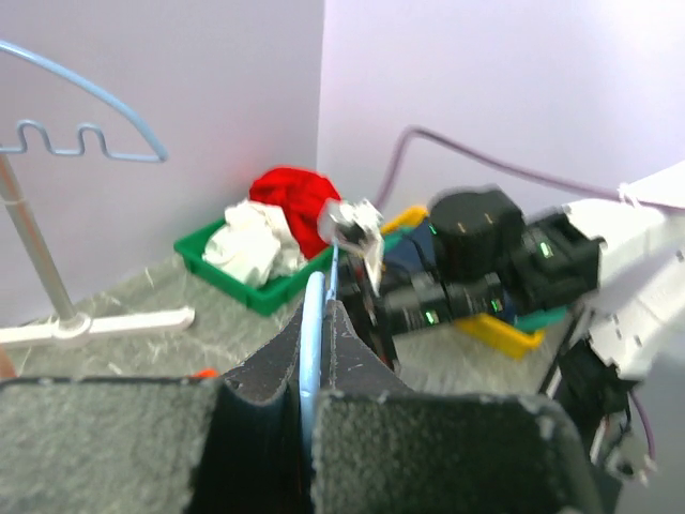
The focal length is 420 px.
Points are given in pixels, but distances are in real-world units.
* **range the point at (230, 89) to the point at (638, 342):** 78.3 cm
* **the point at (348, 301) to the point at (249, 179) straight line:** 66.6 cm
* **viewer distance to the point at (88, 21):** 58.8 cm
